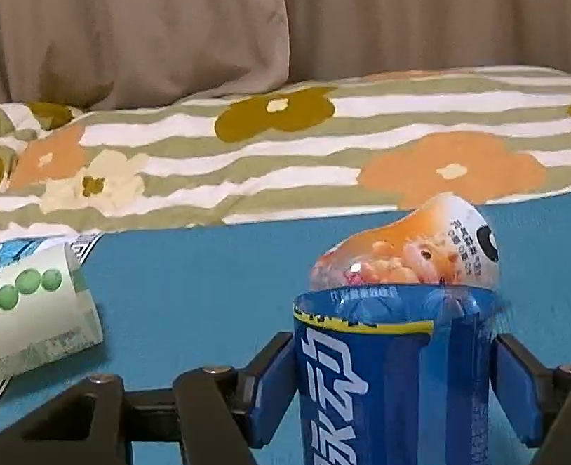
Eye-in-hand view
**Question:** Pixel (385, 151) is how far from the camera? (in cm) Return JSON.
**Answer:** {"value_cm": 88.7}

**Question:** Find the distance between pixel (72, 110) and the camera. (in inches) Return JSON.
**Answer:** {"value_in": 59.5}

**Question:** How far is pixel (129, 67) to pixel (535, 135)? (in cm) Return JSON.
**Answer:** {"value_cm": 111.7}

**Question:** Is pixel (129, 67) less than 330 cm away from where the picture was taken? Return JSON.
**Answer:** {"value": true}

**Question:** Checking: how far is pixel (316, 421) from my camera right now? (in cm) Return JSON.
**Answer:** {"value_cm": 12.5}

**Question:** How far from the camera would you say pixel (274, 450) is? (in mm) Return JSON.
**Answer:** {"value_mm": 216}

